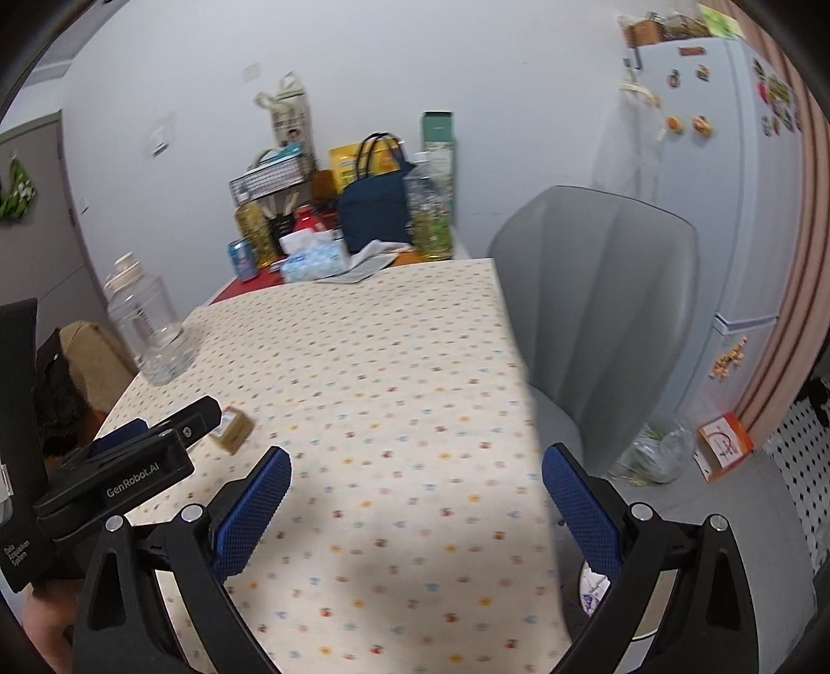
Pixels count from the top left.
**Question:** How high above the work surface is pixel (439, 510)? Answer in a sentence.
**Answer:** Pixel (439, 510) is 0.0cm above the work surface.

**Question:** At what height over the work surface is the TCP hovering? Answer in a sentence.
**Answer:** The tool tip's height over the work surface is 13.4cm.

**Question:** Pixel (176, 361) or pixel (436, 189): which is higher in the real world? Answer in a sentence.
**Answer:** The one that's higher is pixel (436, 189).

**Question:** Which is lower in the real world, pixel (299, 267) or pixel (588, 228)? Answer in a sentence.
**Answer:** The one that's lower is pixel (299, 267).

